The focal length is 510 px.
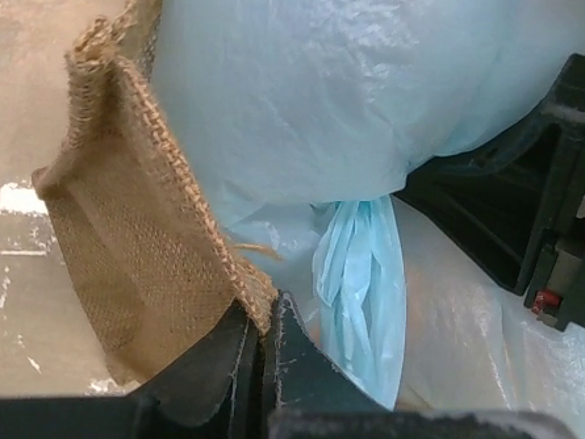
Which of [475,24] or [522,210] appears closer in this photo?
[475,24]

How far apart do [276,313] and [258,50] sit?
2.43 inches

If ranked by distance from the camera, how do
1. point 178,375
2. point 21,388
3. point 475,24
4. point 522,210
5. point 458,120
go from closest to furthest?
point 178,375 < point 475,24 < point 458,120 < point 522,210 < point 21,388

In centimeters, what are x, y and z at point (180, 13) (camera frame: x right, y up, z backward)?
(-2.7, 5.1, -12.5)

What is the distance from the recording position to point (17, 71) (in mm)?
340

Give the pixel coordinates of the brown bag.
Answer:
(143,225)

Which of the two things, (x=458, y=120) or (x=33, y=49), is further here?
(x=33, y=49)

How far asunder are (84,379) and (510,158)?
0.287 metres

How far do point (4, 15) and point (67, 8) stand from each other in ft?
0.133

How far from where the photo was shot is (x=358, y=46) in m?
0.112

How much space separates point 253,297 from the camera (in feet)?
0.397

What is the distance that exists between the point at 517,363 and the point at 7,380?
0.289 m

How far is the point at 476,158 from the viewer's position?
0.551 feet

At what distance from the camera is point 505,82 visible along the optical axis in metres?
0.129

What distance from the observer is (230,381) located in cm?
8.2

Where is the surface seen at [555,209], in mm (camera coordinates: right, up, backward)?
(78, 3, -151)

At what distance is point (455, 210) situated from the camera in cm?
20.9

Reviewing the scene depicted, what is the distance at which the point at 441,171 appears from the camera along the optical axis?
0.199 metres
